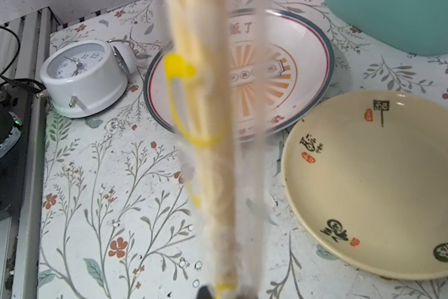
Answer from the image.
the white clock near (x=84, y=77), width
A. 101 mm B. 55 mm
A
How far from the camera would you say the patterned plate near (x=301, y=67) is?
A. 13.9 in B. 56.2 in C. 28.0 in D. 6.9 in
A
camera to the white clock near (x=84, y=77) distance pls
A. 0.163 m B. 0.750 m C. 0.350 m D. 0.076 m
C
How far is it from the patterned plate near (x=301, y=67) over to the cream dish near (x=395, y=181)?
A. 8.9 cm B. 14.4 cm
B
